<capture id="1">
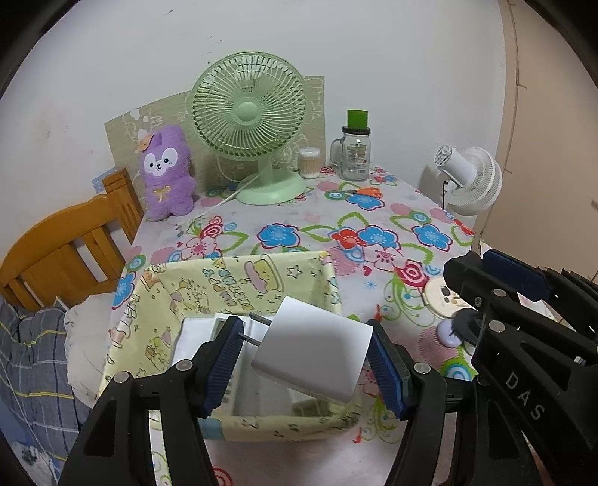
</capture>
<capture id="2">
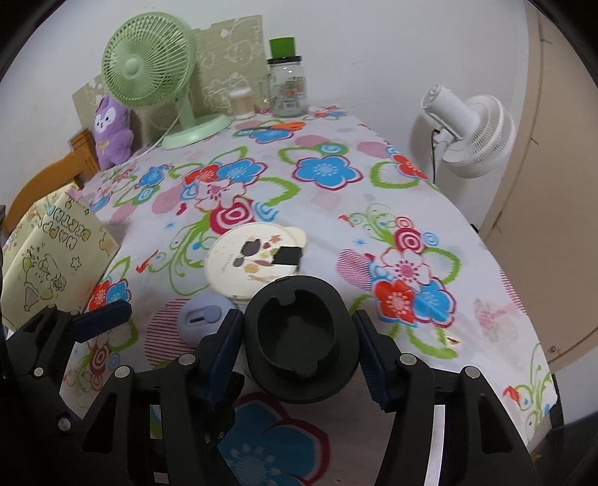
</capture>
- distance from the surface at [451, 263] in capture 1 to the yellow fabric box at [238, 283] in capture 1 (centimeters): 18.9
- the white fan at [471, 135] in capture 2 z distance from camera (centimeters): 41.2
